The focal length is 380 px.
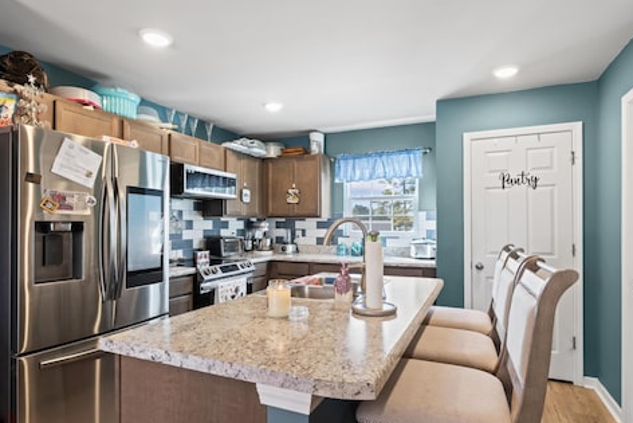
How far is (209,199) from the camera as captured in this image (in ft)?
13.3

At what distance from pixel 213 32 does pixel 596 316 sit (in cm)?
336

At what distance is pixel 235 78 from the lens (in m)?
2.98

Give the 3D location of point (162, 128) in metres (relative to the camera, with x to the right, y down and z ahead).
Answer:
(-1.29, -0.70, 3.25)

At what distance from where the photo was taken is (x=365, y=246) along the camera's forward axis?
5.02ft

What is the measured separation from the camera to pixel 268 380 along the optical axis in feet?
3.05

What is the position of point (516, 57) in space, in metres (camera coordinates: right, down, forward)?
(1.35, -1.03, 2.59)

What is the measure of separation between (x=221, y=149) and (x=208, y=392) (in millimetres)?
3198

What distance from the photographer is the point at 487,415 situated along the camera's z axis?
1.14 metres

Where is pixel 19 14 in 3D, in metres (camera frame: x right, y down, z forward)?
(-1.58, -1.05, 2.08)

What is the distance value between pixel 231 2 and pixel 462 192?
237 centimetres

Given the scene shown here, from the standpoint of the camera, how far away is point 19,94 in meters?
2.04

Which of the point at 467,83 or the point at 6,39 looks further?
the point at 467,83

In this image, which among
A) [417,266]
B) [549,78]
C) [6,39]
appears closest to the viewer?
[6,39]

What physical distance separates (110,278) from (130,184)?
1.85 feet

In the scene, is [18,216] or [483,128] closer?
[18,216]

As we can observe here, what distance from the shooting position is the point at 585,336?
9.72 ft

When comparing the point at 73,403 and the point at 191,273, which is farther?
the point at 191,273

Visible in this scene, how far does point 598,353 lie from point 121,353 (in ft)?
10.7

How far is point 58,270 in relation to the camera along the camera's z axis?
2.00 metres

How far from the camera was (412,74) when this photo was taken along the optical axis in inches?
115

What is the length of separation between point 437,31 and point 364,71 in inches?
27.6

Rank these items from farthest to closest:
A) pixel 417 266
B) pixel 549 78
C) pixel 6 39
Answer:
1. pixel 417 266
2. pixel 549 78
3. pixel 6 39
